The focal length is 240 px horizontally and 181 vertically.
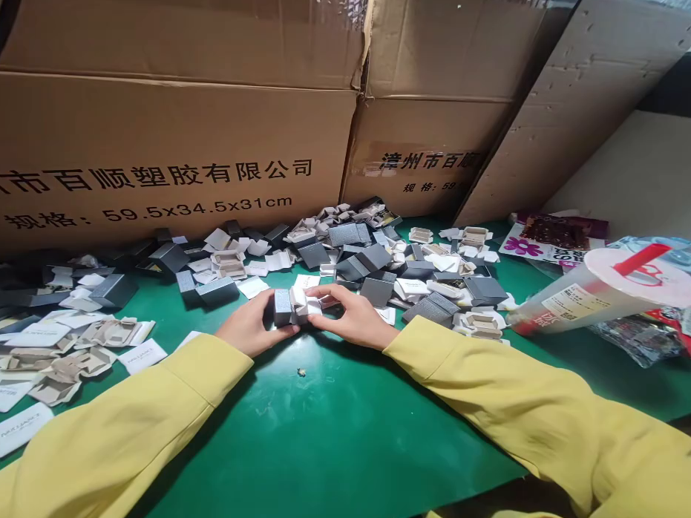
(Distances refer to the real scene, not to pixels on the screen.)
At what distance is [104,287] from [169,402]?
232mm

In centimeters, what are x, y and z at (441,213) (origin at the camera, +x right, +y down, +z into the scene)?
(22.6, -14.5, 59.1)

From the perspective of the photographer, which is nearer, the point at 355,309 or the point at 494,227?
the point at 355,309

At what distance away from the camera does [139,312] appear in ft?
1.053

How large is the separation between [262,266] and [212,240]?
0.114 m

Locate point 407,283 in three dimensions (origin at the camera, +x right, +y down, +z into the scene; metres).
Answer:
(0.094, 0.051, 0.374)

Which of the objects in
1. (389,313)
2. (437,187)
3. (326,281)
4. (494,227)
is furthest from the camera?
(494,227)

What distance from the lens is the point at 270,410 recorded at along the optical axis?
0.251 metres

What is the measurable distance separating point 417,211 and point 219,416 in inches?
22.65

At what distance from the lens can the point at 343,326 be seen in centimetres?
28.8

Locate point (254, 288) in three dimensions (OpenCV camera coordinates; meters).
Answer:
(-0.151, 0.064, 0.381)

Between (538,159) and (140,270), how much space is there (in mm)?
821

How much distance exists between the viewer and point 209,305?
1.084 ft

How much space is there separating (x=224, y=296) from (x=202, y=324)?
0.058m

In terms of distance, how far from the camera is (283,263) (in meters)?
0.412

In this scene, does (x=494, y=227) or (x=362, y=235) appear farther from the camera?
(x=494, y=227)

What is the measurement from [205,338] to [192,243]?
0.252 m

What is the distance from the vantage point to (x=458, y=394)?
0.859 feet

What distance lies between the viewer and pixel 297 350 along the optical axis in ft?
1.029

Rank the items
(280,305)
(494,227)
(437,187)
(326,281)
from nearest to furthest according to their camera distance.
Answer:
(280,305) → (326,281) → (437,187) → (494,227)

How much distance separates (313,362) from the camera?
0.300 meters

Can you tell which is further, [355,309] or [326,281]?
[326,281]

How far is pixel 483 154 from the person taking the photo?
0.501 metres
